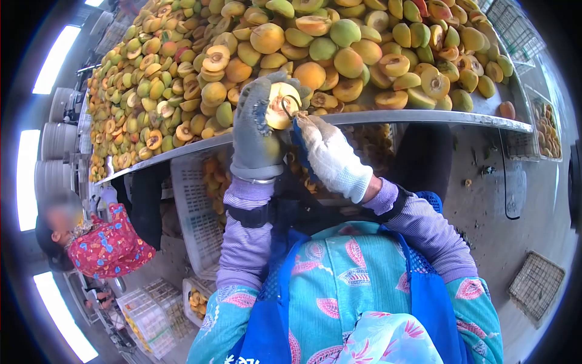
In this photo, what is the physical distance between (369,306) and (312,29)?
416 millimetres

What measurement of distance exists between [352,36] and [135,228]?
3.524 ft

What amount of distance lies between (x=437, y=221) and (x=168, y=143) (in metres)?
0.679

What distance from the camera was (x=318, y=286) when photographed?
0.201 metres

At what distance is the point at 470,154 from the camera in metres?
0.574

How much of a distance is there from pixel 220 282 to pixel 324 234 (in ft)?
0.689

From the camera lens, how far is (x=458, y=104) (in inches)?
10.00

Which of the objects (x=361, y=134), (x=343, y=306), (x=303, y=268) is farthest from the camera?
(x=361, y=134)

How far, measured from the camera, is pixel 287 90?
225 mm

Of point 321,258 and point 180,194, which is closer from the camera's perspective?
point 321,258

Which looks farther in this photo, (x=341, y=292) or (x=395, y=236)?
(x=395, y=236)

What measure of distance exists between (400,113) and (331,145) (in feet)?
0.568

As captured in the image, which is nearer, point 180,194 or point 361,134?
point 361,134

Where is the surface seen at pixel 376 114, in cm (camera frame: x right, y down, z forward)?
(13.2, -12.5, 28.5)

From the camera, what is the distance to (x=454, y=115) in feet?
0.782

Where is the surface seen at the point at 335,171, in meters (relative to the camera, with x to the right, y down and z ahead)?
(0.042, -0.019, 0.218)

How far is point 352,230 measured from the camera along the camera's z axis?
1.098 feet

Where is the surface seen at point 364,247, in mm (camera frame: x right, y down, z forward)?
(89, 82, 233)

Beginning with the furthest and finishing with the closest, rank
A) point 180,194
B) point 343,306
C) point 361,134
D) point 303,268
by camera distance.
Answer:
point 180,194, point 361,134, point 303,268, point 343,306

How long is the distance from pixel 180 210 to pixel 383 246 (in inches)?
28.94

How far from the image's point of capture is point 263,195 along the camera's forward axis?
271 millimetres

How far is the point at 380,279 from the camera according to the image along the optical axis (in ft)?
0.617

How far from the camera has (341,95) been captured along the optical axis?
313mm
